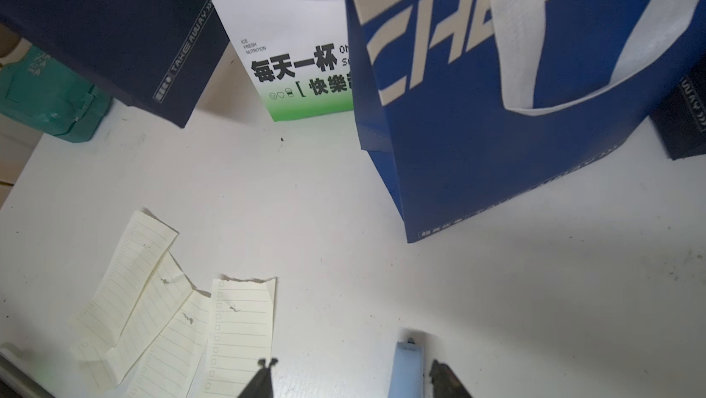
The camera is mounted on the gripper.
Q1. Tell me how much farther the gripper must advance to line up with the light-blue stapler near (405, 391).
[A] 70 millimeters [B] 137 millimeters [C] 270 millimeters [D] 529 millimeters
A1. [A]

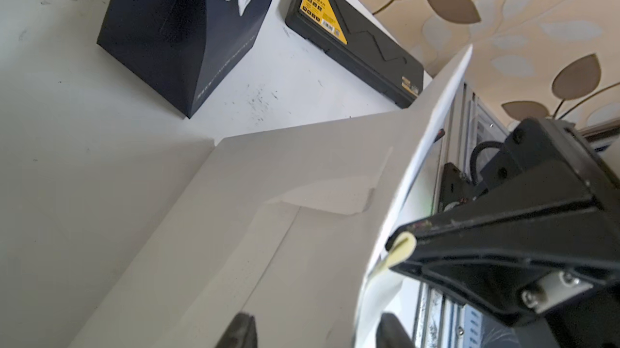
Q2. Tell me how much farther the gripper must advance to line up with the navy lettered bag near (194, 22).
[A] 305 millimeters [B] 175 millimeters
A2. [B]

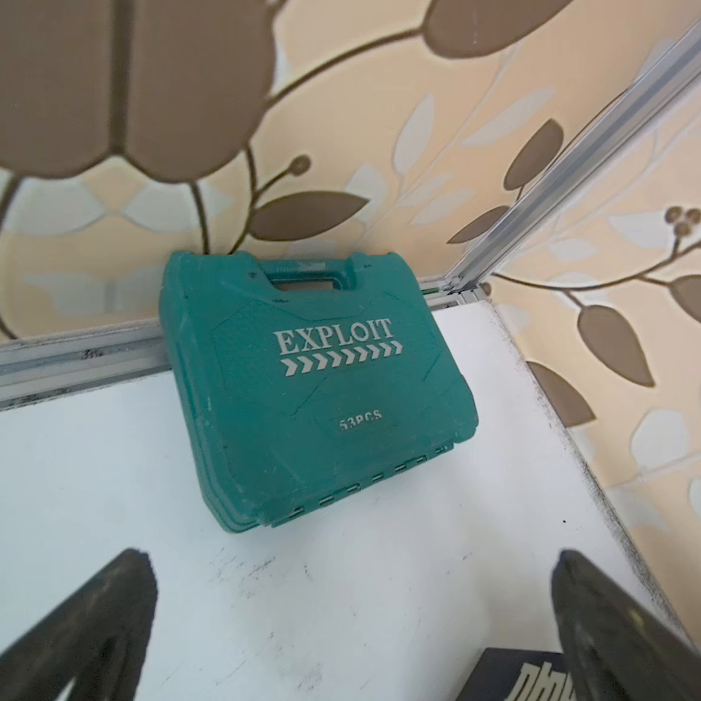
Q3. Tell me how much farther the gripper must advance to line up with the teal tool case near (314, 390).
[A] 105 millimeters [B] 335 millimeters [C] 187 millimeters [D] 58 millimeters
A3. [C]

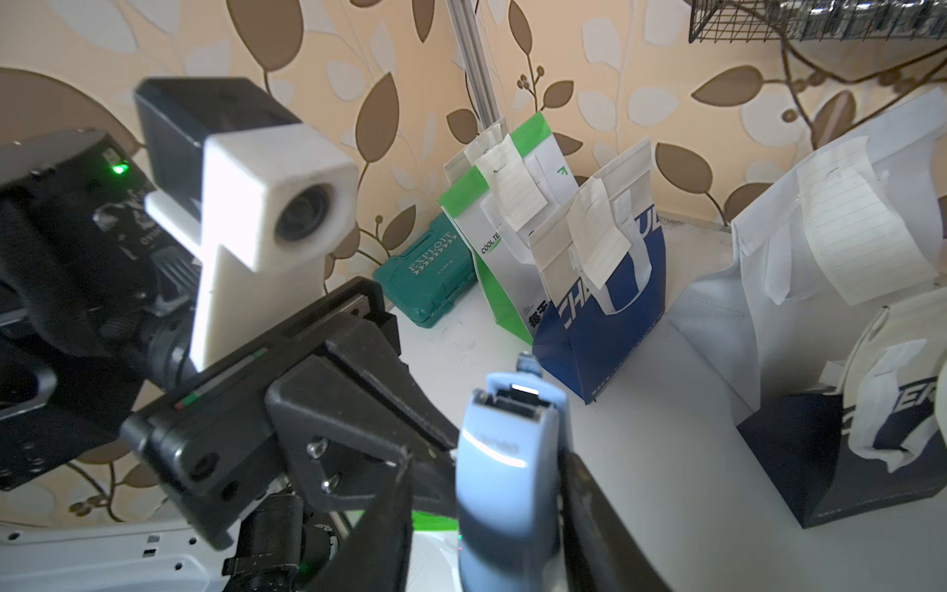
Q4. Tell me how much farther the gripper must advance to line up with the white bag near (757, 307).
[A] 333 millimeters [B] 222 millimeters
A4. [B]

